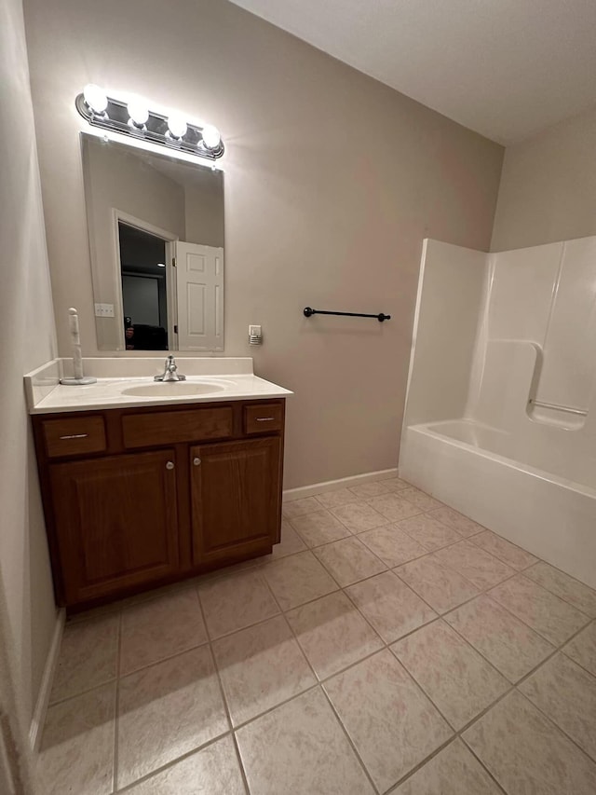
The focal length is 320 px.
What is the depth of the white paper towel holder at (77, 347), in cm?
130.4
